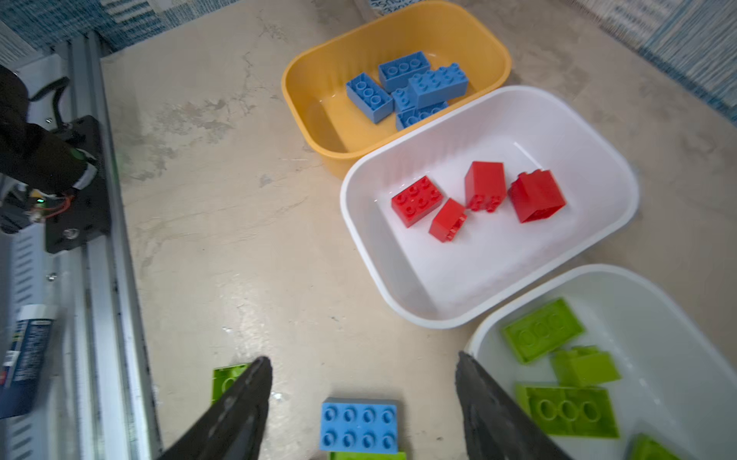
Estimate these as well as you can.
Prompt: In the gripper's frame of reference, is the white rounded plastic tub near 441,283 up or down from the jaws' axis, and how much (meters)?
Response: Down 0.081 m

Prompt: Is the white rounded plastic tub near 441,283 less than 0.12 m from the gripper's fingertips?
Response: No

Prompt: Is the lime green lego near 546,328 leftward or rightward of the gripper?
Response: Right

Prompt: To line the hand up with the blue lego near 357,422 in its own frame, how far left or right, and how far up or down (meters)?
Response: Left 0.004 m, down 0.145 m

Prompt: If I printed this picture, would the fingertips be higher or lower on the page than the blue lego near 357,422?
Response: Higher

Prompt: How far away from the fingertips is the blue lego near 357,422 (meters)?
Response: 0.157 m

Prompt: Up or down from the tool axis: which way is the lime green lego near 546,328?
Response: Down

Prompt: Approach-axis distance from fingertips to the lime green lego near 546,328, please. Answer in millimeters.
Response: 105 mm

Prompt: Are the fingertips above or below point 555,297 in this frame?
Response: Below

